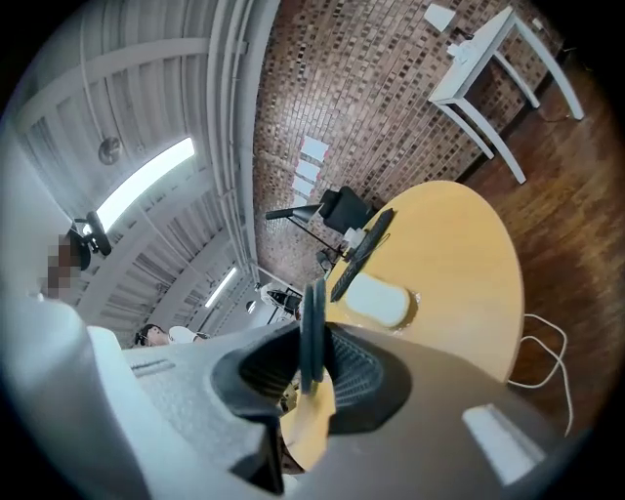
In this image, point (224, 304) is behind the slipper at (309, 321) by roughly 446 centimetres.
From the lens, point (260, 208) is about 275 centimetres away.
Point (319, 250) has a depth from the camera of 290 centimetres.
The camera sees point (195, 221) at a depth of 225 centimetres.
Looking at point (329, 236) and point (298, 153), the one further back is point (329, 236).
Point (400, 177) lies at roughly 132 centimetres from the camera.
